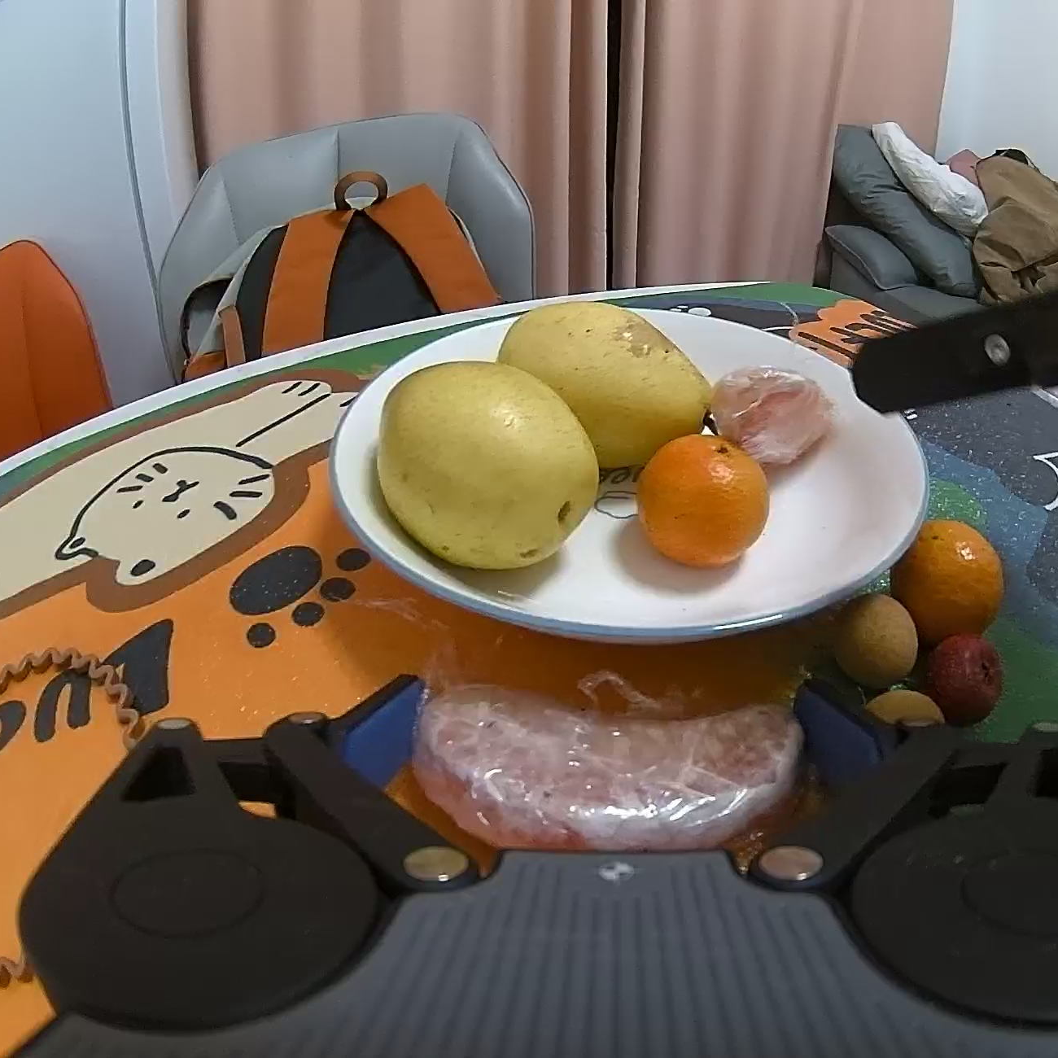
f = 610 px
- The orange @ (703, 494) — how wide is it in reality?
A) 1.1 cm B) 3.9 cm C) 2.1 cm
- B
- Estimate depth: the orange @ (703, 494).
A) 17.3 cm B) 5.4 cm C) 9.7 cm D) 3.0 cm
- A
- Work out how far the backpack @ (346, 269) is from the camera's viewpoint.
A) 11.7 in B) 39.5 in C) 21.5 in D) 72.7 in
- C
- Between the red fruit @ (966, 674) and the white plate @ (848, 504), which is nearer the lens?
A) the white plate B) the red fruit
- B
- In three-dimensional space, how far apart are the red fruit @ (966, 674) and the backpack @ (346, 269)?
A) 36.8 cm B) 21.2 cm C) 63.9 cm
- C
